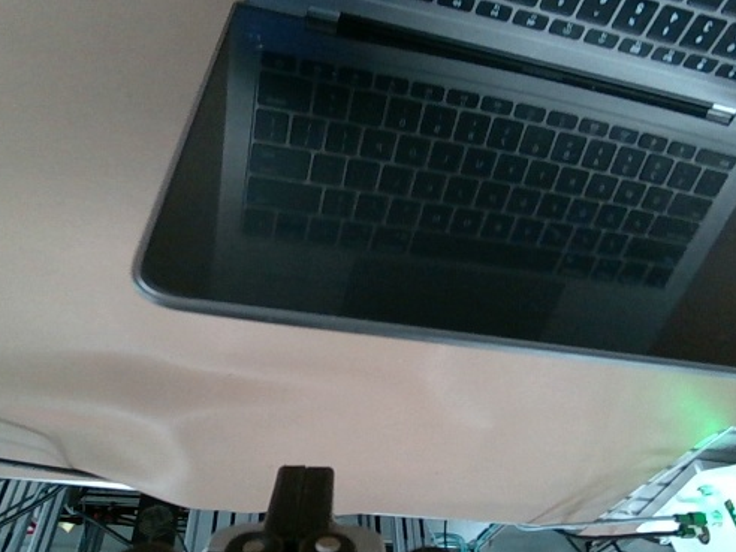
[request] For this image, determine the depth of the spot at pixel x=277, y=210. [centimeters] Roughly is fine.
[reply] Approx. 18 cm
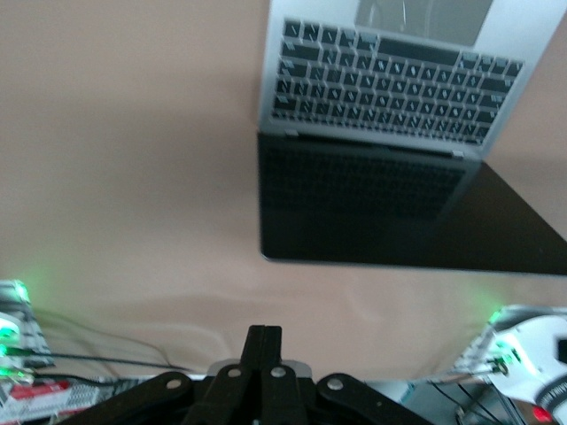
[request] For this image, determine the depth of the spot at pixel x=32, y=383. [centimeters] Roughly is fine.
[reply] Approx. 62 cm
